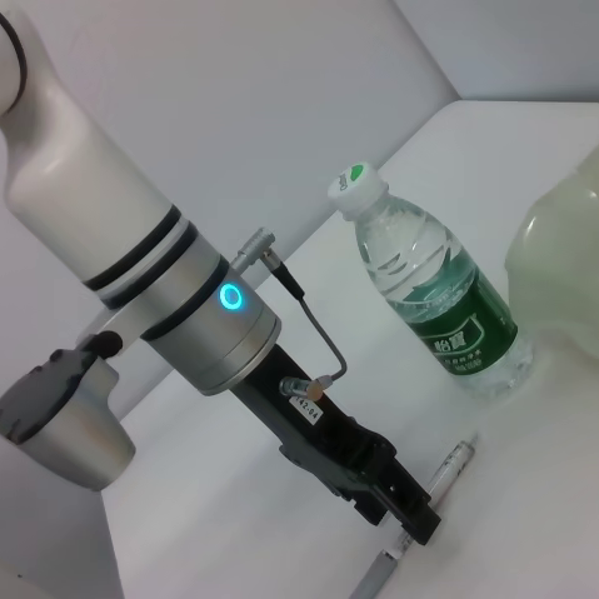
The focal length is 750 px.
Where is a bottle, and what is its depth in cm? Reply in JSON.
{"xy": [440, 305], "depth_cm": 45.9}
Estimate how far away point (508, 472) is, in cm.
45.0
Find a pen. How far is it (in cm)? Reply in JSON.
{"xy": [448, 470], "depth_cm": 47.1}
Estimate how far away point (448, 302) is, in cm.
45.9
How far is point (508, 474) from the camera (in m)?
0.45
